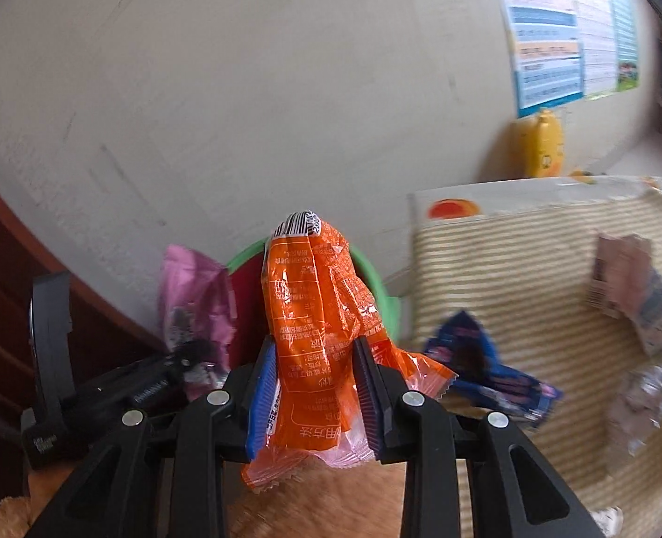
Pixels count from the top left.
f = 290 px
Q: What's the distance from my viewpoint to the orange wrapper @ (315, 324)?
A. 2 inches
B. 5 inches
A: B.
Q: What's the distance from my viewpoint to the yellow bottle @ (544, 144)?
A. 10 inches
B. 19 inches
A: B.
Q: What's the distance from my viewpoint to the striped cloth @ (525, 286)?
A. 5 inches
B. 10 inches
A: B.
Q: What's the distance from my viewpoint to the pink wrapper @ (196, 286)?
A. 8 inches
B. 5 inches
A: A.
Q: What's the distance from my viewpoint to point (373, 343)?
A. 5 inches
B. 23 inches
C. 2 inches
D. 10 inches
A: A.
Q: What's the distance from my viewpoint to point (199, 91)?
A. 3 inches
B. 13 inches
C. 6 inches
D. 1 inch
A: B.
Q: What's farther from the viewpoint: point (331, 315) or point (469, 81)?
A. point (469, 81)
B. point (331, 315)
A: A.
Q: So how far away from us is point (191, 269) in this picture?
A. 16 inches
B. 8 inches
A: B.
